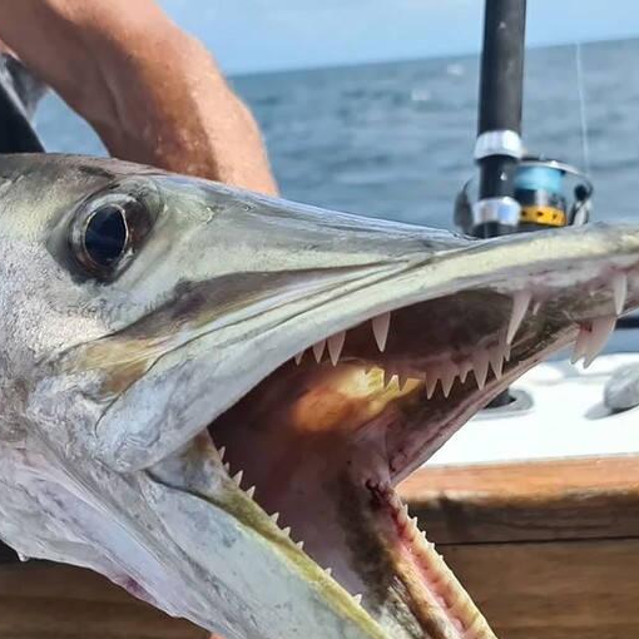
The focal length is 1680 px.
At full length, the reel spool at pixel column 538, row 197 measures close to 8 cm.
In camera coordinates, the reel spool at pixel column 538, row 197 has a depth of 102 cm.
